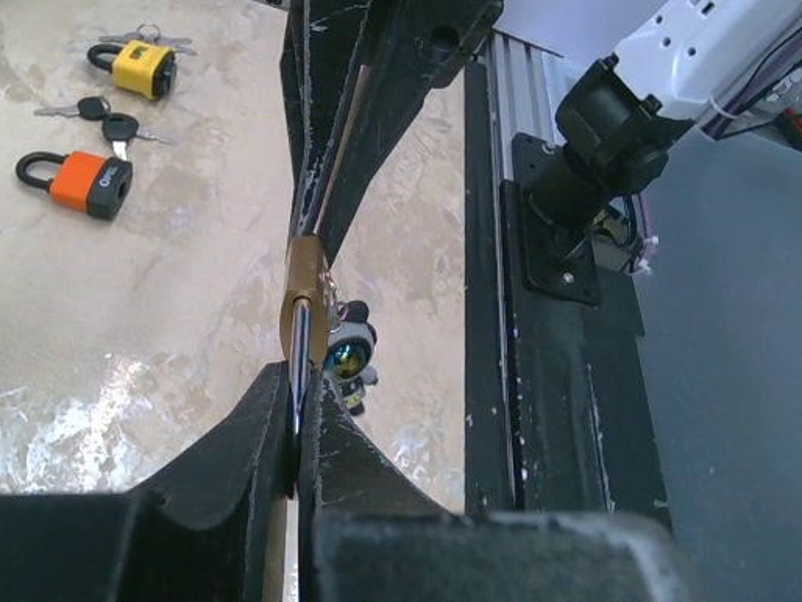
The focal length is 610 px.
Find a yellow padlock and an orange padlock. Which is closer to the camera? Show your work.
Yellow padlock: at (141, 66), depth ≈ 47.2 cm
Orange padlock: at (81, 183), depth ≈ 40.1 cm
Depths: 40.1 < 47.2
Closer: orange padlock
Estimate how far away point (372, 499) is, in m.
0.073
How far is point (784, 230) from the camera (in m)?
0.665
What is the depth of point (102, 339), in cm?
36.6
